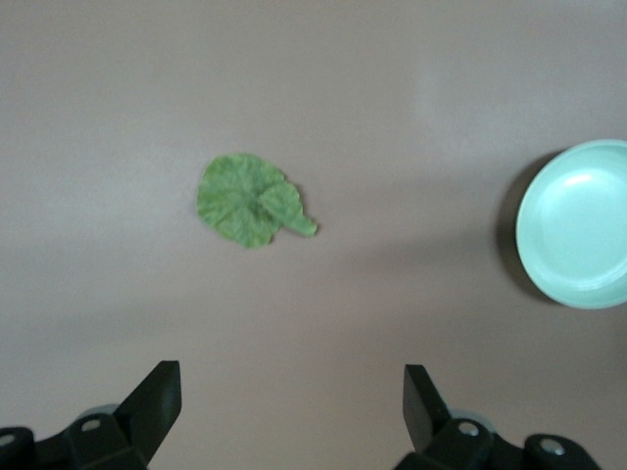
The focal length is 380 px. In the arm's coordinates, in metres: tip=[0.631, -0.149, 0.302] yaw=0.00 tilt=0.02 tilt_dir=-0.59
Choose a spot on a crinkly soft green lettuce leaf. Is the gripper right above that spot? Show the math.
Crinkly soft green lettuce leaf: pixel (247, 200)
Spot straight below the gripper: (303, 264)
Error right in the image ≈ -0.066 m
Error up in the image ≈ 0.081 m
Image right, in the arm's axes = (cos(yaw), sin(yaw)) = (cos(0.00), sin(0.00)) = (1.000, 0.000)
Image up, in the arm's axes = (-sin(yaw), cos(yaw)) = (0.000, 1.000)
Move = error right × image right + error up × image up = -0.066 × (1.000, 0.000) + 0.081 × (0.000, 1.000) = (-0.066, 0.081) m
Target = tip + move = (0.631, -0.149) + (-0.066, 0.081) = (0.565, -0.068) m
Length of the move = √((-0.066)² + 0.081²) = 0.104 m
Lined up (within 0.02 m)? 0.104 ≥ 0.02, so no
